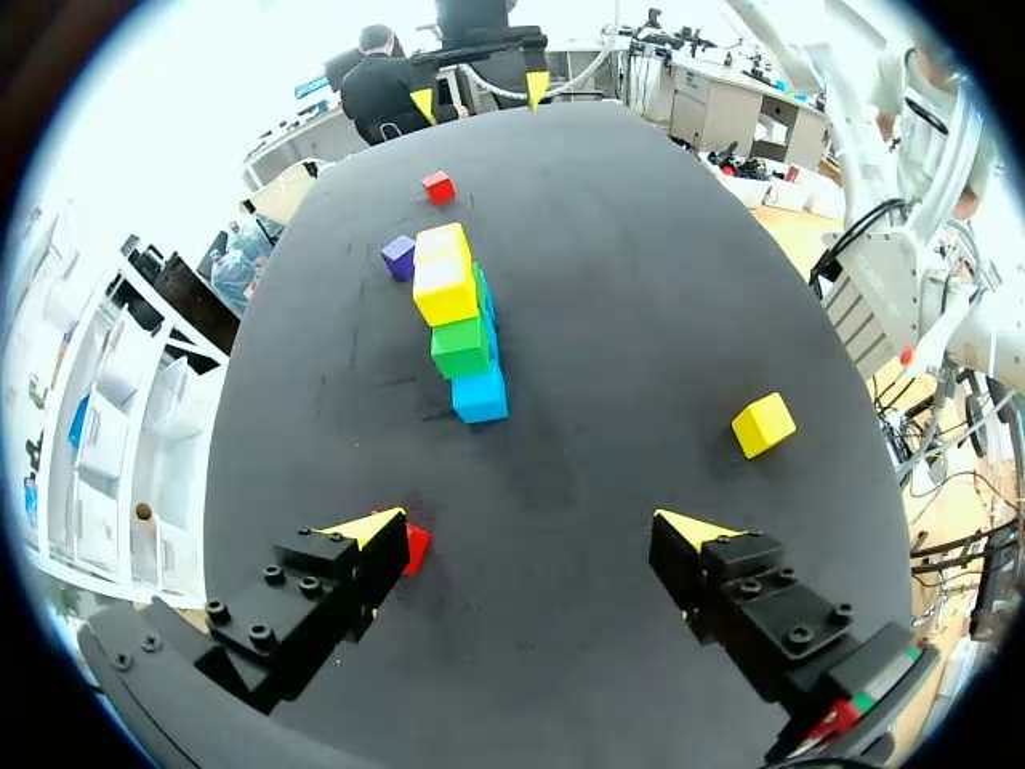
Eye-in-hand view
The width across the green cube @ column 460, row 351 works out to 32 mm.
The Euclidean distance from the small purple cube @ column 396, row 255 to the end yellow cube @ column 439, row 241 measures 120 mm.
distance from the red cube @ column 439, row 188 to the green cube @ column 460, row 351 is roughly 285 mm
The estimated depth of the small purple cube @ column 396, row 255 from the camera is 281 mm.
